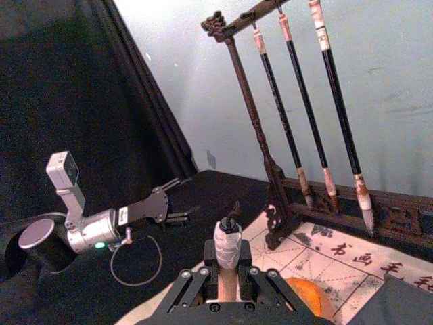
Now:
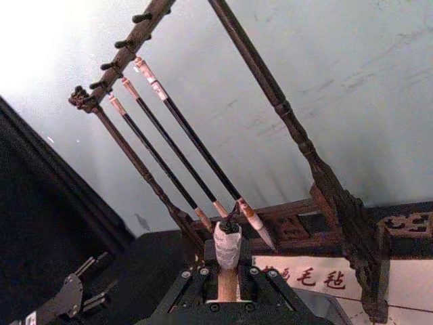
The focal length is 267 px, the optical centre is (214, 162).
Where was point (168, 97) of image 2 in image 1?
[329, 48]
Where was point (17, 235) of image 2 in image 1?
[104, 136]
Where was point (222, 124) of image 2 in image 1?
[347, 90]
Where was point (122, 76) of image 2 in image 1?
[281, 12]
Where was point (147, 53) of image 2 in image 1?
out of view
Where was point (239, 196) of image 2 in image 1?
[360, 172]
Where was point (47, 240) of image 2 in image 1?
[125, 148]
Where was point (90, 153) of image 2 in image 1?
[184, 80]
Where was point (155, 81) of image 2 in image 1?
[323, 27]
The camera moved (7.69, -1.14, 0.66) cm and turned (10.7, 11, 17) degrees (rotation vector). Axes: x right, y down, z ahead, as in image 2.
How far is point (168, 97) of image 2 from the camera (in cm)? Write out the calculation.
Match in image 1: (329, 48)
Lens distortion: small
Corrected for the turn = (329, 48) rotated by (-10.7, -11, -17) degrees = (241, 89)
Shift in x = 241 - 168 = 73 px
Pixels from centre = 241 - 214 = 27 px
Depth = (focal length * move right - pixels from centre * move ahead) / shift = (267 * 7.69 - 27 * 0.66) / 73 = (2053.23 - 17.82) / 73 = 2035.41 / 73 = 27.9 cm
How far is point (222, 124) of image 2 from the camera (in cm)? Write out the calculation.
Match in image 1: (347, 90)
Lens distortion: small
Corrected for the turn = (347, 90) rotated by (-10.7, -11, -17) degrees = (268, 119)
Shift in x = 268 - 222 = 46 px
Pixels from centre = 268 - 214 = 54 px
Depth = (focal length * move right - pixels from centre * move ahead) / shift = (267 * 7.69 - 54 * 0.66) / 46 = (2053.23 - 35.64) / 46 = 2017.59 / 46 = 43.9 cm
